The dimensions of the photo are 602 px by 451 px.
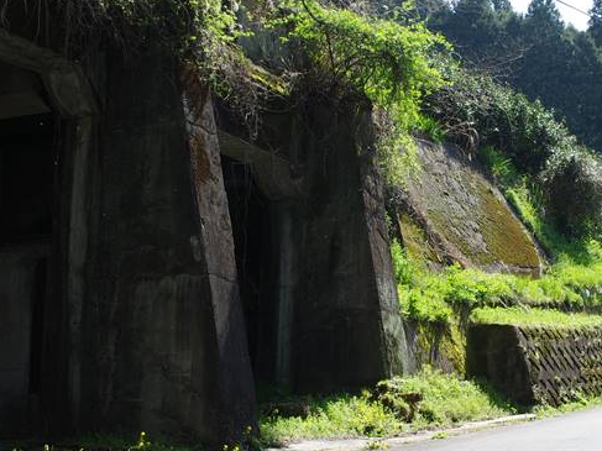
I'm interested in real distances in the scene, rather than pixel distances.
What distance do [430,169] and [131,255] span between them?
12724mm

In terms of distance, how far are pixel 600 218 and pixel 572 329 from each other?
10905 millimetres

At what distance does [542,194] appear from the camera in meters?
28.4

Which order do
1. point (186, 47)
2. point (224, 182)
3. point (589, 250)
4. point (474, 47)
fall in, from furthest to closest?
point (474, 47), point (589, 250), point (224, 182), point (186, 47)

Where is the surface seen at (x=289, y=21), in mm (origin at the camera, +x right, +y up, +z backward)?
(-110, 2997, -14749)

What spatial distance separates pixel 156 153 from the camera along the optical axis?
468 inches

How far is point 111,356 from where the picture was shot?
11.5m

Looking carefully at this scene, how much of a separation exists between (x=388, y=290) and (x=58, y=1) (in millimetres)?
6889

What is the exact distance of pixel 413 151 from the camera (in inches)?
684

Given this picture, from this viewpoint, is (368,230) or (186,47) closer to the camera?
(186,47)

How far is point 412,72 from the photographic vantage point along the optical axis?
14.8 m

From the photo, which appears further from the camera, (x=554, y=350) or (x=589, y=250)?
(x=589, y=250)

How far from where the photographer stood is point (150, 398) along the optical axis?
1126 centimetres

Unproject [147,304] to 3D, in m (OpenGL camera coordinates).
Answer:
(-1.77, -0.95, -11.52)

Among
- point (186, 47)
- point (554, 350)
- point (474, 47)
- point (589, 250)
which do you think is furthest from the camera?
point (474, 47)

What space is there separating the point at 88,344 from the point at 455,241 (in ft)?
36.6

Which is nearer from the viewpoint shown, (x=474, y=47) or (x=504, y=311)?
(x=504, y=311)

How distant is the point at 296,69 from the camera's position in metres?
15.5

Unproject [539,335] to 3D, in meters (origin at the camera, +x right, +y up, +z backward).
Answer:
(4.58, -2.09, -17.72)

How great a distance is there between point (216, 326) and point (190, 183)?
174 cm

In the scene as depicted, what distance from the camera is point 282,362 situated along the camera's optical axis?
15392 millimetres

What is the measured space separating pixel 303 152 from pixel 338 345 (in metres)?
3.18

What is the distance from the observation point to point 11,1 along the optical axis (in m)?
10.6
